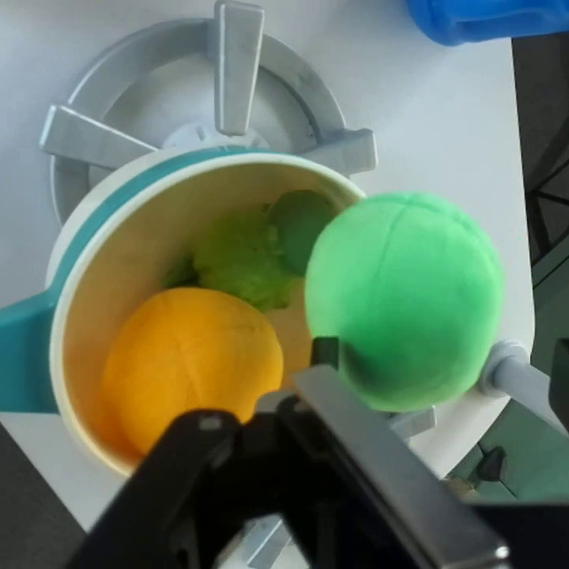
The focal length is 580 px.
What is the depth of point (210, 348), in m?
0.20
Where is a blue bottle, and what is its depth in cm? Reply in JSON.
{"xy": [454, 22], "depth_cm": 23.3}
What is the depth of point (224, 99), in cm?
22.3
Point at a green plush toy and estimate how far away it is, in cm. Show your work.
Position in the image: (405, 271)
Edge pixels: (404, 194), (404, 410)
Size in pixels = 410 - 194 = 216 px
Physical size ~ 6.2 cm
Depth = focal length * physical size / size in pixels = 580 * 6.2 / 216 = 16.6 cm
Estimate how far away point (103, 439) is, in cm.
18.7
